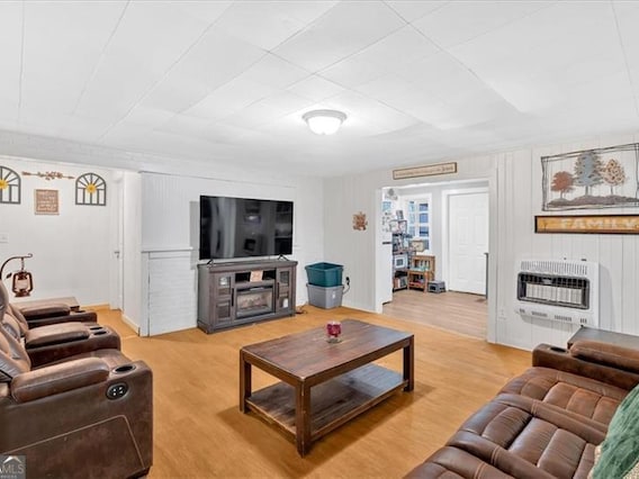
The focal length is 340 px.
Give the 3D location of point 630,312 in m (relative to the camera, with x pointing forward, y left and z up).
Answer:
(3.25, -2.92, -0.68)

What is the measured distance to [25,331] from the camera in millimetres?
2366

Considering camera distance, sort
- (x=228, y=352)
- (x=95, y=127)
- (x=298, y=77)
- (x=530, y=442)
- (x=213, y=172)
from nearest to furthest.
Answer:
(x=530, y=442) < (x=298, y=77) < (x=95, y=127) < (x=228, y=352) < (x=213, y=172)

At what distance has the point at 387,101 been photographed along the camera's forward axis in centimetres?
247

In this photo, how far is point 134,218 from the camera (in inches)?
177

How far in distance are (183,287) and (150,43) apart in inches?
135

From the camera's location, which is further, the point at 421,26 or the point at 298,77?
the point at 298,77

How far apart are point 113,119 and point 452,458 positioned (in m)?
3.34

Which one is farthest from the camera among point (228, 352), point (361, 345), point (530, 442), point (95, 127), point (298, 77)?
point (228, 352)

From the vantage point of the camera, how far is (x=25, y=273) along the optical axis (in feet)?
12.8

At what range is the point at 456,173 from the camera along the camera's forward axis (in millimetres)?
4424

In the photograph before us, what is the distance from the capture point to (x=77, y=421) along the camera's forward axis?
160 centimetres

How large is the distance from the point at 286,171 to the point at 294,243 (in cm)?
122

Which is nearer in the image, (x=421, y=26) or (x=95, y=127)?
(x=421, y=26)

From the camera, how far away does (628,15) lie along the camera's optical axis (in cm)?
149

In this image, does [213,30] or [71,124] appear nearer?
[213,30]

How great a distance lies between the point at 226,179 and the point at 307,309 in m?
2.45

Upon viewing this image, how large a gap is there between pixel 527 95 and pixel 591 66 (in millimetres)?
425

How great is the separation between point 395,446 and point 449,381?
3.69 feet

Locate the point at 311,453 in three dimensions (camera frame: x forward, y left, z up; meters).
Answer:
(2.06, 0.05, -1.29)

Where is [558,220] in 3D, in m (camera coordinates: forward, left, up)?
(3.63, -2.51, 0.20)

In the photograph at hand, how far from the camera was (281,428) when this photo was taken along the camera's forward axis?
88.4 inches

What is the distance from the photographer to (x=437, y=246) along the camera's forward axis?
7.64 metres
